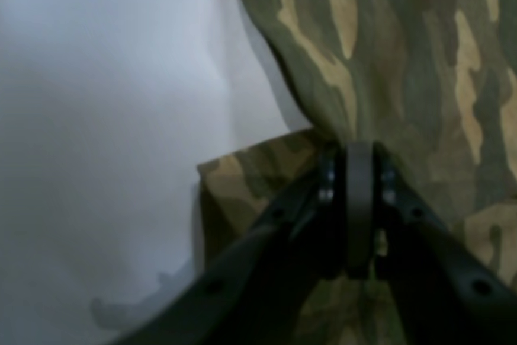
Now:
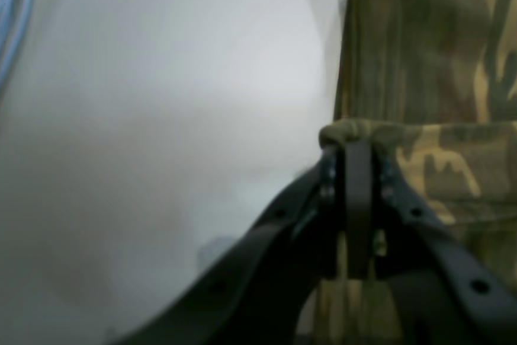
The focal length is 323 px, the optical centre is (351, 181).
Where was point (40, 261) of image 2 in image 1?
out of view
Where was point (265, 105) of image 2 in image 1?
[124, 54]
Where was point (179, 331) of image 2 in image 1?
on the gripper
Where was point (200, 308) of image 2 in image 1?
on the gripper
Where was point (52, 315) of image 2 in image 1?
out of view
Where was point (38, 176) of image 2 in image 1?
out of view
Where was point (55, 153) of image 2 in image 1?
out of view
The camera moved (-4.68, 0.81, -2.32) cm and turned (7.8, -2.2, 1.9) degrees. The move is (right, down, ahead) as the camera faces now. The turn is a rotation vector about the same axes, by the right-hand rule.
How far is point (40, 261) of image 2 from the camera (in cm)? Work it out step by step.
In image 1: out of view, so can't triangulate
Estimated depth ≈ 18.8 cm
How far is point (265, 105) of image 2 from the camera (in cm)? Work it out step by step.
In image 1: (124, 54)
Lens distortion: small
With the camera's turn undone = (124, 54) rotated by (-7.8, 2.2, -1.9) degrees = (148, 112)
Disparity in x = 148 − 265 = -117 px
Pixels from centre = 148 − 351 = -203 px
Depth = (focal length × move right − pixels from centre × move ahead) ÷ disparity = (323 × (-4.68) − (-203) × (-2.32)) ÷ (-117) = (-1511.64 − 470.96) ÷ (-117) = -1982.6 ÷ (-117) = 16.9 cm
